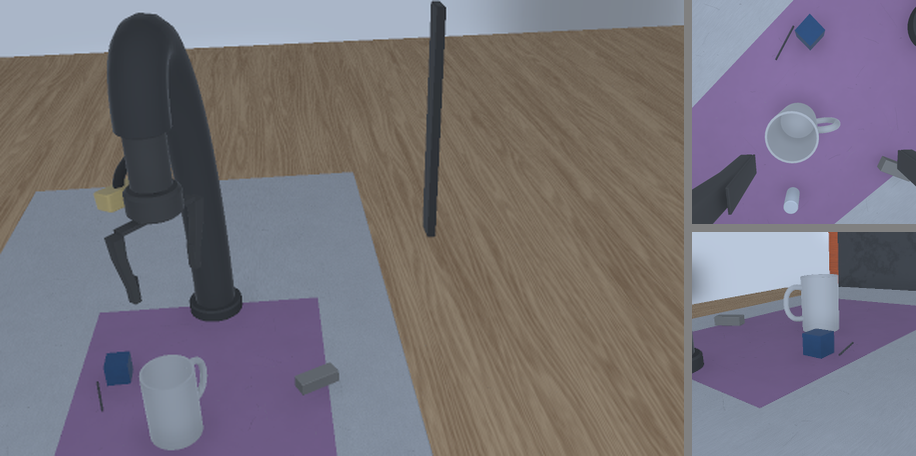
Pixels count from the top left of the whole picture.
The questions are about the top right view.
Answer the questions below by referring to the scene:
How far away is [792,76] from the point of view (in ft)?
1.038

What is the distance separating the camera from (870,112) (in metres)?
0.321

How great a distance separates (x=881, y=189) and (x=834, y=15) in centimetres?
35.4

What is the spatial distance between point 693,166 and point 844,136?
1.031ft

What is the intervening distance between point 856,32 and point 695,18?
0.947 feet

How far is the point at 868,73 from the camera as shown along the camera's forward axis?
1.014ft

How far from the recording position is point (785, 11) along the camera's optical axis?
0.980 feet

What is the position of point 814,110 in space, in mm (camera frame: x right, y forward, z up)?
(20, 325, 3)

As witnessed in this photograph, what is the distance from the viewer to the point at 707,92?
0.328 metres

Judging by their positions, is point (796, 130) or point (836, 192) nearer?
point (796, 130)

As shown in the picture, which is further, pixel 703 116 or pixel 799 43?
pixel 703 116

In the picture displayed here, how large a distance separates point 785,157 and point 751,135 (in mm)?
128

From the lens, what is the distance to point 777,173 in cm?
34.9

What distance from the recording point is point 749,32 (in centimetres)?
30.8

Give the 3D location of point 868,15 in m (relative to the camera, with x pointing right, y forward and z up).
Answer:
(0.115, 0.294, 0.172)

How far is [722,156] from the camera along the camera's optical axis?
1.141 ft
